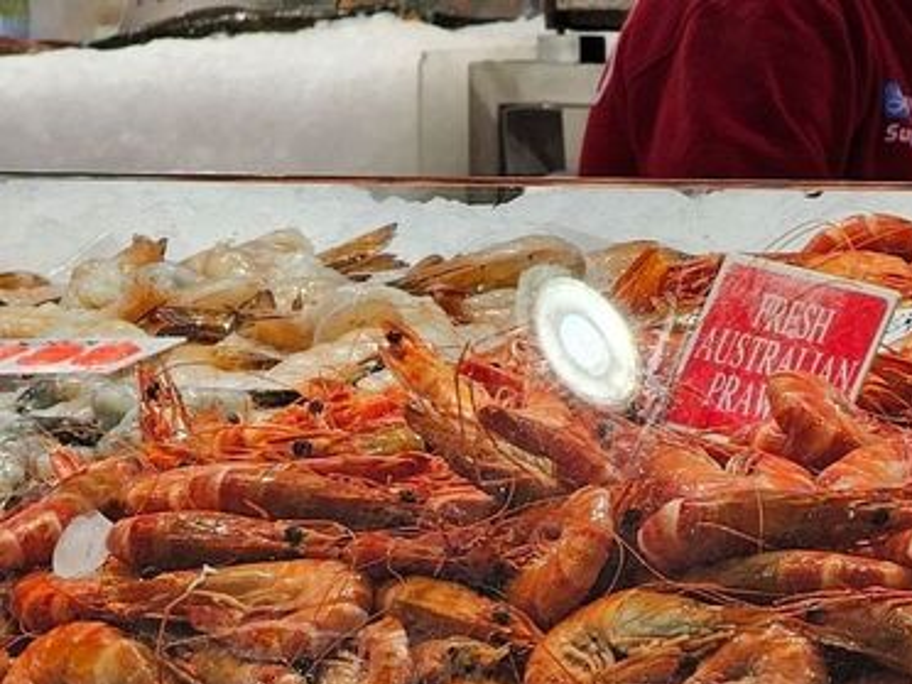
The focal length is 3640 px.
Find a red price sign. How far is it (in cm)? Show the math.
Location: (773, 339)
Edge pixels: (675, 386), (886, 290)
Apparent span = √((886 - 675)² + (386 - 290)²) = 232 px
Actual span ≈ 10.8 cm
Distance from the camera = focal length · actual span / apparent span = 3640 · 10.8 / 232 = 169.4 cm
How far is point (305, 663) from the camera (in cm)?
165.0
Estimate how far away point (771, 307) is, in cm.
170.1
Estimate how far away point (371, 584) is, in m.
1.66
